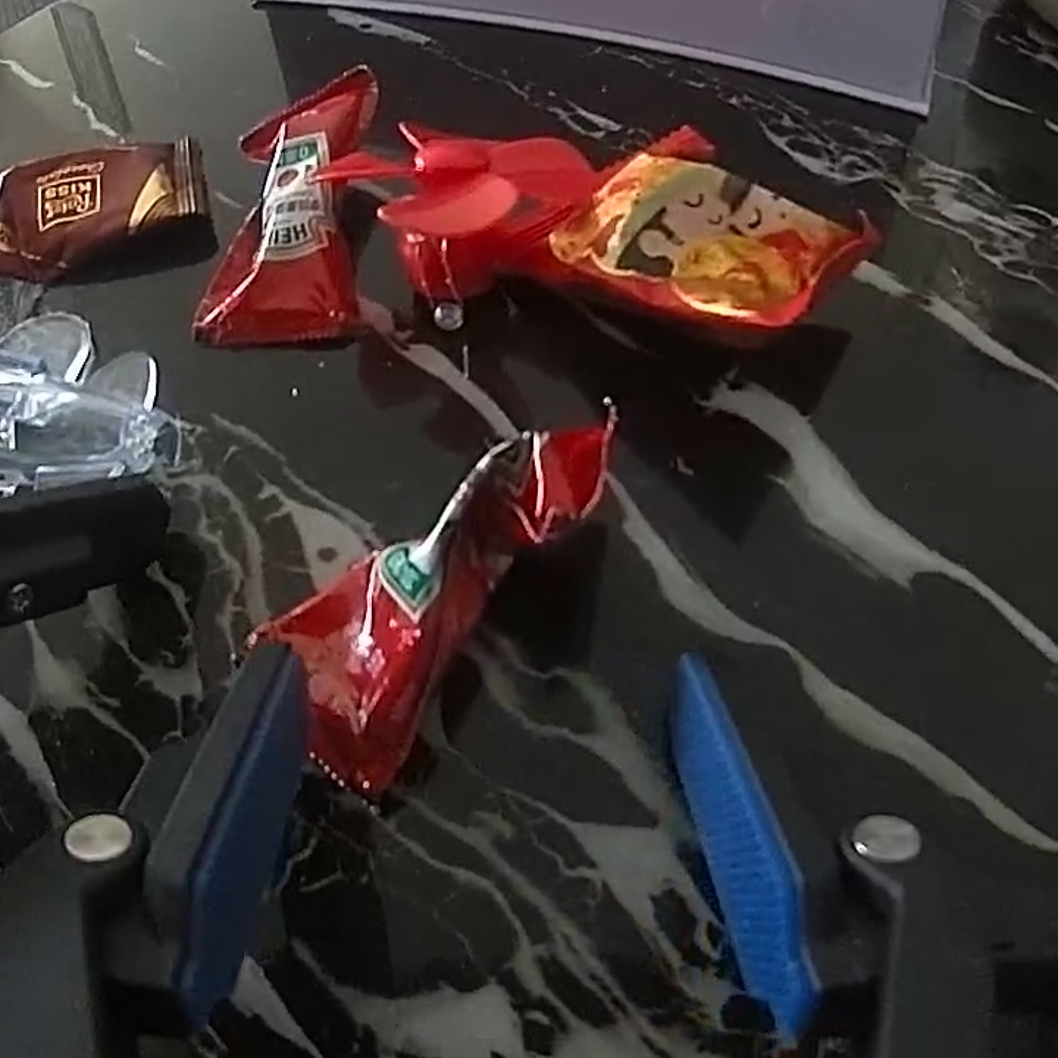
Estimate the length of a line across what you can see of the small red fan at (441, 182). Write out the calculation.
Real size ≈ 5.4 cm
Edges: (322, 171), (590, 197)
Apparent size = sqrt((590 - 322)^2 + (197 - 171)^2) = 269 px
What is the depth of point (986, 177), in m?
0.201
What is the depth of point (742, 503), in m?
0.150
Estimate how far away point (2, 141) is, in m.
0.252
